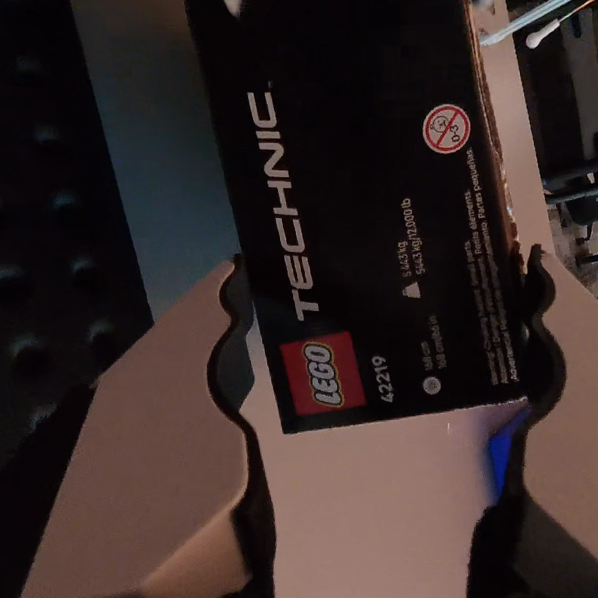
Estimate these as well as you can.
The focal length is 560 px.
- true distance pixel <373, 432> to pixel <138, 65> (m): 0.232
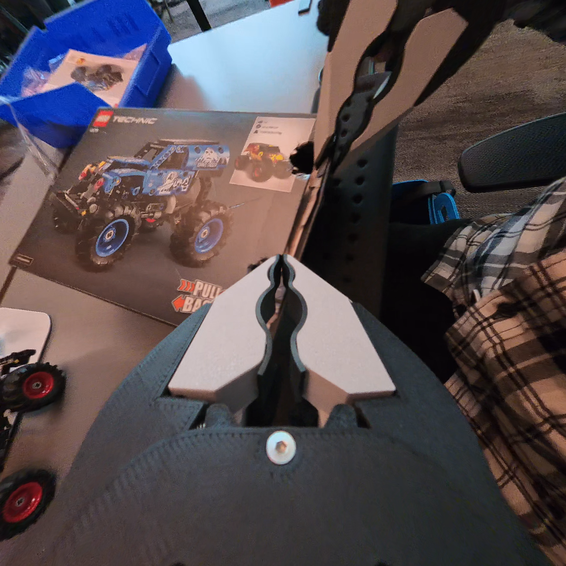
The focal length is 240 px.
- true distance pixel <344, 327> to pixel <283, 155> (m): 0.155
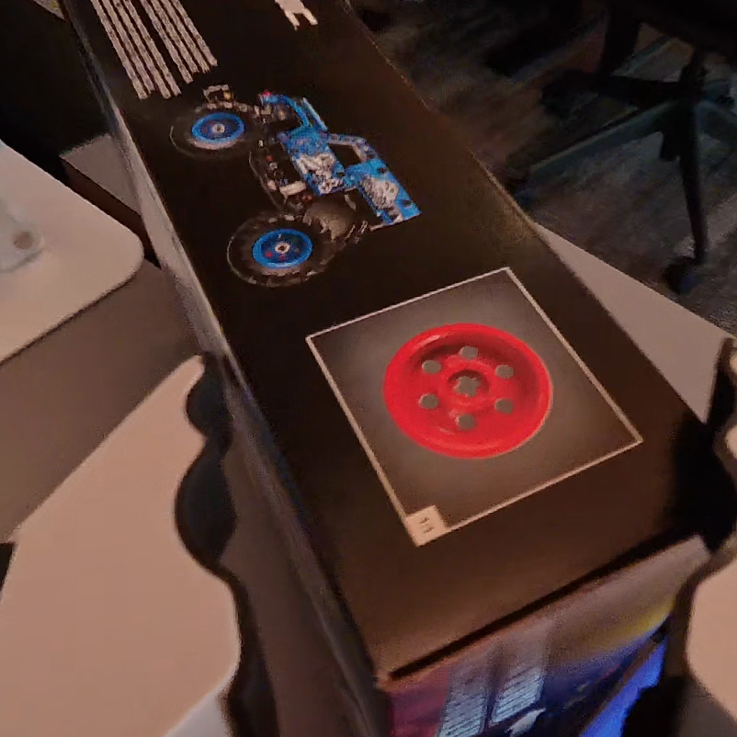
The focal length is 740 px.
- true distance pixel <657, 216> to pixel <328, 7> (m): 1.496
